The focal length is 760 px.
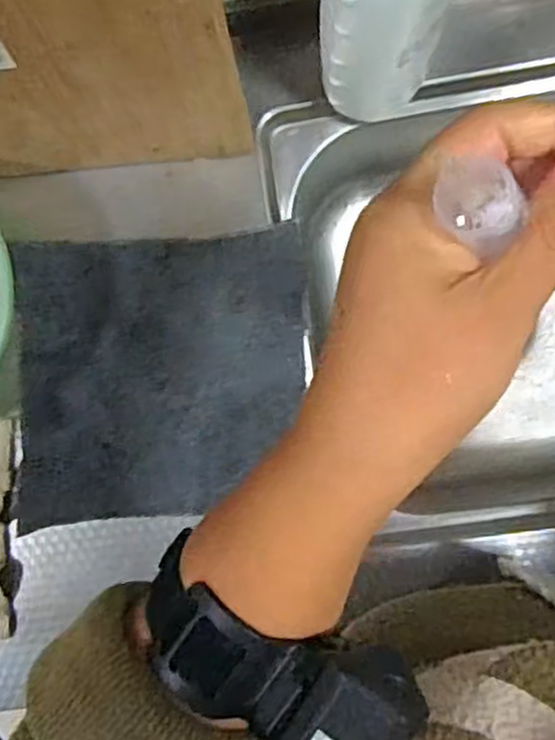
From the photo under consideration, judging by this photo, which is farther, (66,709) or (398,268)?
(66,709)

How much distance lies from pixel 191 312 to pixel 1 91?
221 millimetres

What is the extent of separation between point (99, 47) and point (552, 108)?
35.4 centimetres

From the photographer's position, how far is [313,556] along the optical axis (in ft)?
0.812

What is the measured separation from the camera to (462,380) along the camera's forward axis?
228mm

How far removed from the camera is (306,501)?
244 millimetres

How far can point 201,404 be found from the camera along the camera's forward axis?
63.9 cm

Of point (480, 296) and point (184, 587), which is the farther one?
point (184, 587)

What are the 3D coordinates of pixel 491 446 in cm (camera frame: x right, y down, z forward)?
(22.8, 8.1, 82.2)

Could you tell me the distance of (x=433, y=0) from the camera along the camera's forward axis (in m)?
0.475

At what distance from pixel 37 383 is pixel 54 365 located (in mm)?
21

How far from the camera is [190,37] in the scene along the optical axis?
0.475 m

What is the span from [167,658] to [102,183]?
47.4 centimetres

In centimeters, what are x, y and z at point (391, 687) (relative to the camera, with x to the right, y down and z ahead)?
(3.7, 10.3, 25.1)

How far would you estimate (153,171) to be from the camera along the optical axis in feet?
2.143

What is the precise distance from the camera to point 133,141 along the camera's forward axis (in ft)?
2.043

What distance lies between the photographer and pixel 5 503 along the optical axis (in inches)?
24.80

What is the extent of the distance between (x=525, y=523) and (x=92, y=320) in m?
0.406

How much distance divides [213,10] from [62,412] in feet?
1.122

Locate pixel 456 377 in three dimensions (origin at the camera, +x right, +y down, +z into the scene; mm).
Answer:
(53, 2, 228)
